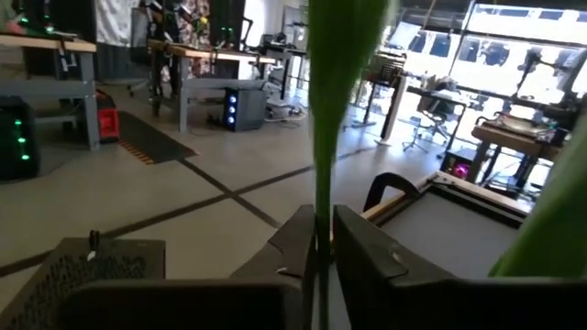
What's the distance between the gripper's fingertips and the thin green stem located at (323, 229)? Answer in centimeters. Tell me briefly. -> 1.3 cm in a straight line.
